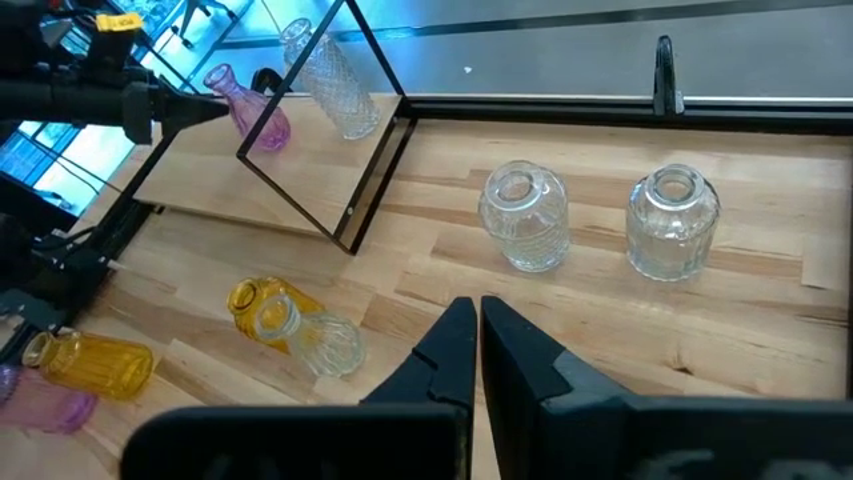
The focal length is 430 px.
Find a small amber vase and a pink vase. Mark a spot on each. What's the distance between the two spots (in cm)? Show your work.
Small amber vase: at (101, 366), depth ≈ 46.9 cm
Pink vase: at (247, 102), depth ≈ 45.9 cm
Difference in the image plane ≈ 33.0 cm
Depth difference = 46.9 − 45.9 = 1.0 cm
Distance = √(difference in the image plane² + depth difference²) = √(33.0² + 1.0²) = 33.0 cm
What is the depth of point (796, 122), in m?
0.366
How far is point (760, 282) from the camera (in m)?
0.327
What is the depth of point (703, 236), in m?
0.298
